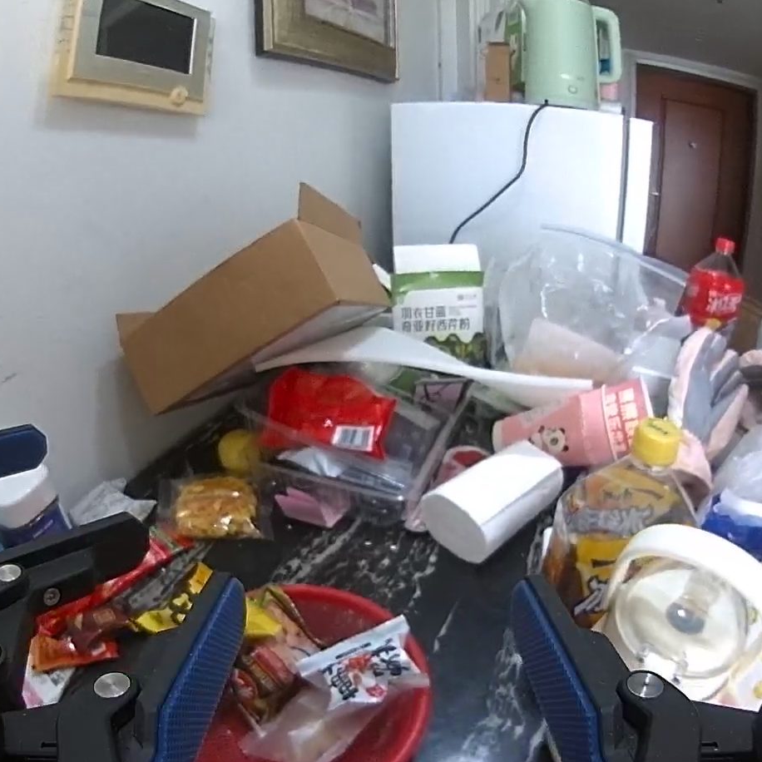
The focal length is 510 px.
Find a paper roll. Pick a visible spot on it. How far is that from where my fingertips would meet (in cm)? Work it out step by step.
Where the fingertips would meet: pixel (382, 588), depth ≈ 12.9 cm
Paper roll: pixel (470, 515), depth ≈ 43.4 cm
Forward = object depth - fingertip depth = 43.4 - 12.9 = 30.5 cm
Right of the fingertips ≈ 7.8 cm
Down from the fingertips ≈ 2.2 cm
Distance = sqrt(forward^2 + right^2 + down^2) = sqrt(30.5^2 + 7.8^2 + 2.2^2) = 31.6 cm
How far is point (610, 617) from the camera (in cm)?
23.8
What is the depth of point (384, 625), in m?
0.319
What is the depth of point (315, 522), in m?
0.505
